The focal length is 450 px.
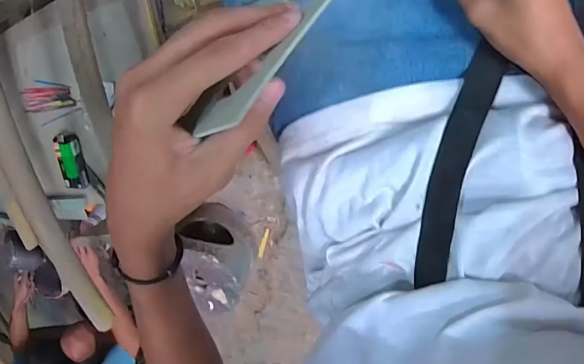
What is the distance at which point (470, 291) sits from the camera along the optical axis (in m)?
0.248

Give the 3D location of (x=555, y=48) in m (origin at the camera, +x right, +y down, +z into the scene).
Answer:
(0.147, -0.081, 0.222)

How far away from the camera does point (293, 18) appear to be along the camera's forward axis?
21.0cm

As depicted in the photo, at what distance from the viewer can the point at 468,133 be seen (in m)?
0.266

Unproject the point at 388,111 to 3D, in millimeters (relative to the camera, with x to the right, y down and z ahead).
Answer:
(62, -47, 290)

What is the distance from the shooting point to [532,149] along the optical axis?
243 mm

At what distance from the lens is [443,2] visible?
28.2 centimetres

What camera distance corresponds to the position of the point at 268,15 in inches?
8.09

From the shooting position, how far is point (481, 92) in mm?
270

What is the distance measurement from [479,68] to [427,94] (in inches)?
1.59

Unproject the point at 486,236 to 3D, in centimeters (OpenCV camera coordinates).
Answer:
(11.6, 3.3, 25.2)

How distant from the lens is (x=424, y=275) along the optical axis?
0.275 metres

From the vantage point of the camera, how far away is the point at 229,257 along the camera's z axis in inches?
43.57
